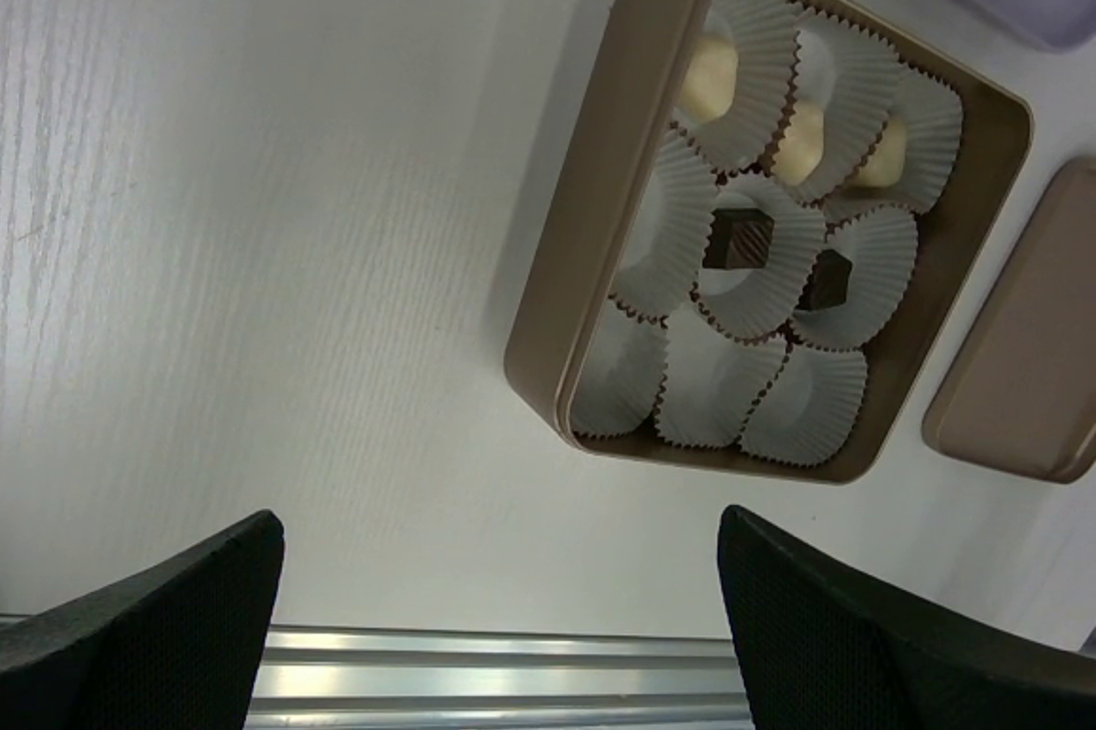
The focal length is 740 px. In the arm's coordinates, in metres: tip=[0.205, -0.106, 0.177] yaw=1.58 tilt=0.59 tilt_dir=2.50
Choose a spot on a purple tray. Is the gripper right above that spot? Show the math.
Purple tray: at (1047, 6)
Spot straight below the gripper: (336, 314)
Error right in the image ≈ 0.350 m
Error up in the image ≈ 0.117 m
Image right, in the arm's axes = (cos(yaw), sin(yaw)) = (cos(1.58), sin(1.58)) = (-0.009, 1.000)
Image up, in the arm's axes = (-sin(yaw), cos(yaw)) = (-1.000, -0.009)
Move = error right * image right + error up * image up = 0.350 * (-0.009, 1.000) + 0.117 * (-1.000, -0.009) = (-0.120, 0.349) m
Target = tip + move = (0.205, -0.106) + (-0.120, 0.349) = (0.085, 0.243) m
Length of the move = sqrt((-0.120)^2 + 0.349^2) = 0.369 m
Lined up (within 0.02 m)? 0.369 >= 0.02, so no
